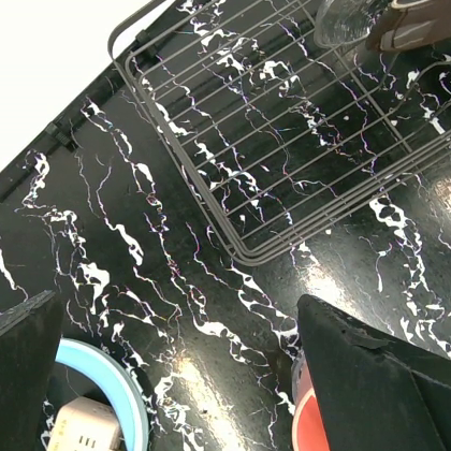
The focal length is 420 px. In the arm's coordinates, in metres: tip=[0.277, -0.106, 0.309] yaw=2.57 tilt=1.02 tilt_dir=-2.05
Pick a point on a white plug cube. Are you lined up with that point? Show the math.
White plug cube: pixel (85, 435)
Spot straight below the gripper: (222, 307)
Error right in the picture ≈ -0.125 m
Error up in the picture ≈ -0.121 m
Picture right, in the arm's axes = (cos(yaw), sin(yaw)) = (cos(2.57), sin(2.57)) = (-0.841, 0.541)
Picture up, in the arm's axes = (-sin(yaw), cos(yaw)) = (-0.541, -0.841)
Move = error right × picture right + error up × picture up = -0.125 × (-0.841, 0.541) + (-0.121) × (-0.541, -0.841) = (0.171, 0.034) m
New position = tip + move = (0.277, -0.106) + (0.171, 0.034) = (0.448, -0.072) m
Length of the move = √(0.171² + 0.034²) = 0.174 m
Lined up (within 0.02 m)? 0.174 ≥ 0.02, so no
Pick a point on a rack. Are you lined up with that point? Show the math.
Rack: pixel (286, 132)
Spot straight below the gripper: (222, 307)
Error right in the picture ≈ 0.069 m
Error up in the picture ≈ 0.190 m
Picture right, in the arm's axes = (cos(yaw), sin(yaw)) = (cos(2.57), sin(2.57)) = (-0.841, 0.541)
Picture up, in the arm's axes = (-sin(yaw), cos(yaw)) = (-0.541, -0.841)
Move = error right × picture right + error up × picture up = 0.069 × (-0.841, 0.541) + 0.190 × (-0.541, -0.841) = (-0.161, -0.122) m
New position = tip + move = (0.277, -0.106) + (-0.161, -0.122) = (0.116, -0.228) m
Length of the move = √((-0.161)² + (-0.122)²) = 0.202 m
Lined up (within 0.02 m)? 0.202 ≥ 0.02, so no
